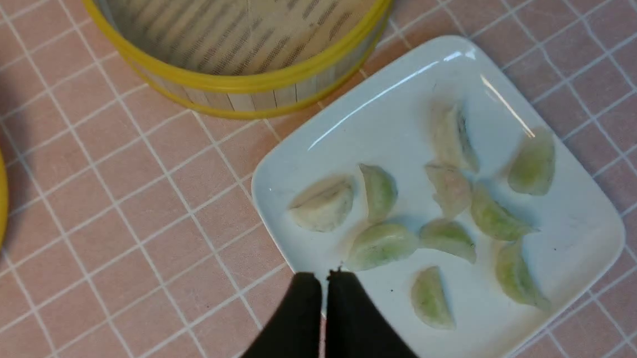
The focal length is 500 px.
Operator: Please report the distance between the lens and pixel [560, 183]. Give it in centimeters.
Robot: 41.8 centimeters
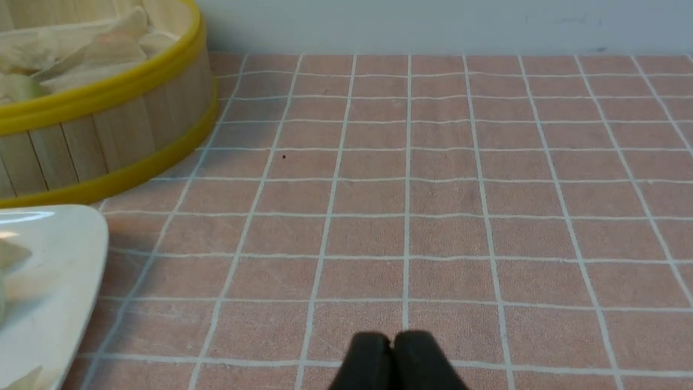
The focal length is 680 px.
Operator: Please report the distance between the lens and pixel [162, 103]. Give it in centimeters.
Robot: 45.3 centimeters
